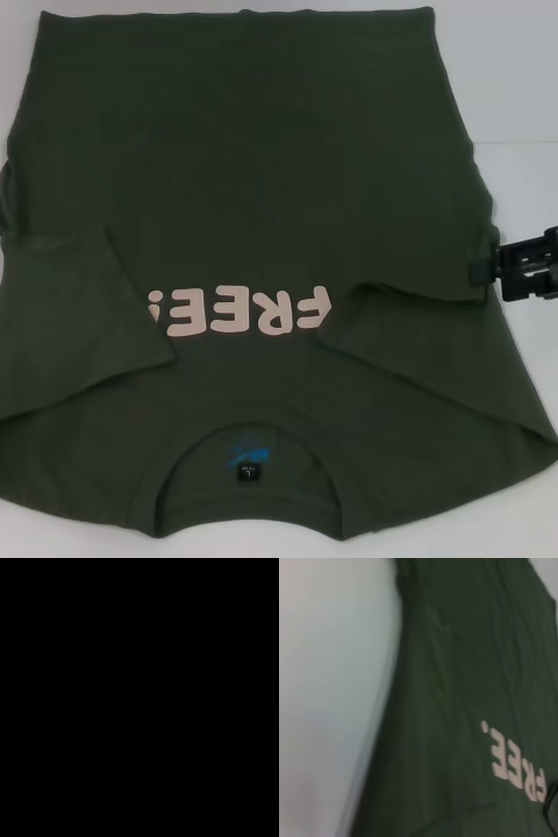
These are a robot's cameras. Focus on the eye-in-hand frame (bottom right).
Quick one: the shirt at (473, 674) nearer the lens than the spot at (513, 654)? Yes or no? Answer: yes
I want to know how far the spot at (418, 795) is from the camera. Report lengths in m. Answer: around 0.26 meters
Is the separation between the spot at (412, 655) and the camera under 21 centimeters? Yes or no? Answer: no
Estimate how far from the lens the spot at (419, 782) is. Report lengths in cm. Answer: around 26 centimeters
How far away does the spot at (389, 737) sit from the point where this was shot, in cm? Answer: around 25 centimeters
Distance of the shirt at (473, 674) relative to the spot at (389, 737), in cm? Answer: around 17 centimeters
